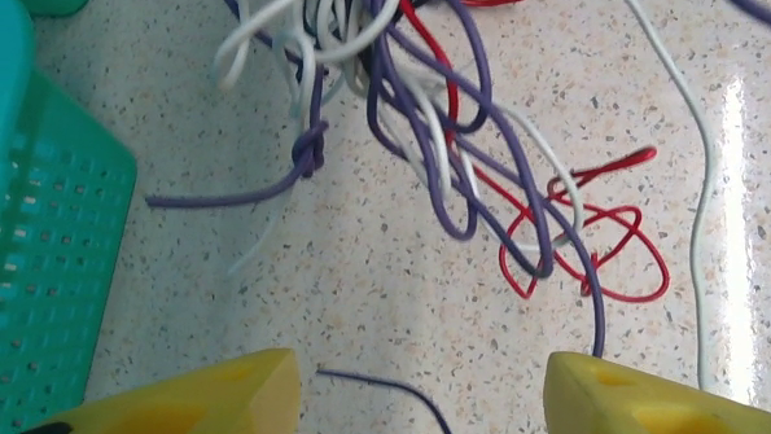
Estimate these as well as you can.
In the photo, the teal basket seen at (68, 176) is found to the left of the gripper.
The estimated depth of the teal basket seen at (68, 176) from the camera is 205 millimeters.
